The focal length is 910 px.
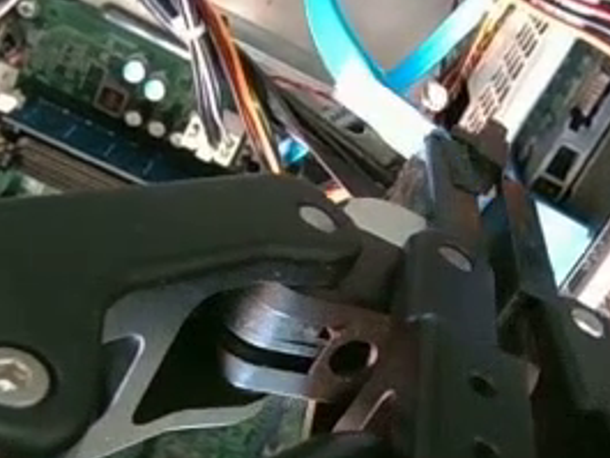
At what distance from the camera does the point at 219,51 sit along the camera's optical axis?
0.937ft

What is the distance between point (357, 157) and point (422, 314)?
0.644 feet

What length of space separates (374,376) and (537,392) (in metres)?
0.025

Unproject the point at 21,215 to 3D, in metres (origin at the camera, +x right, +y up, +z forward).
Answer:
(-0.027, 0.001, 0.092)

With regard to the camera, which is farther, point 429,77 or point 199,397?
point 429,77

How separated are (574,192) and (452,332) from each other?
0.384 ft

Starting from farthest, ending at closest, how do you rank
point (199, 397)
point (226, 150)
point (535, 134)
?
point (226, 150)
point (535, 134)
point (199, 397)

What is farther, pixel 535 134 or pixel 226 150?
pixel 226 150

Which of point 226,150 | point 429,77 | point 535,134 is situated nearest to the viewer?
point 535,134

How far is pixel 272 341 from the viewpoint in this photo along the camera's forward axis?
4.38 inches

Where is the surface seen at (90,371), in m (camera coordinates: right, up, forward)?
(-0.018, -0.012, 0.078)

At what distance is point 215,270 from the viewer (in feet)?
0.326

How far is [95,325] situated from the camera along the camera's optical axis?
0.083m

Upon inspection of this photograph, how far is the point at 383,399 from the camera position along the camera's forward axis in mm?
96

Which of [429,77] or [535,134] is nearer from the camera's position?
[535,134]

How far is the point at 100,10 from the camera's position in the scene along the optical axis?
1.150ft

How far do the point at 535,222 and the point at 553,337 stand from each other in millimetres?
33

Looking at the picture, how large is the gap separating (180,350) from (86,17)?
10.31 inches

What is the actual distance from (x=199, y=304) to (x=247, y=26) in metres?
0.260

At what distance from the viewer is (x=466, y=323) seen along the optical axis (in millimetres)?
106

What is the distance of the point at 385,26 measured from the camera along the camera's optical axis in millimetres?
349

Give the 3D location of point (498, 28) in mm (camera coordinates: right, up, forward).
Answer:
(57, 59, 266)

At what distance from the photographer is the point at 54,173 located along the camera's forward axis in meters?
0.361
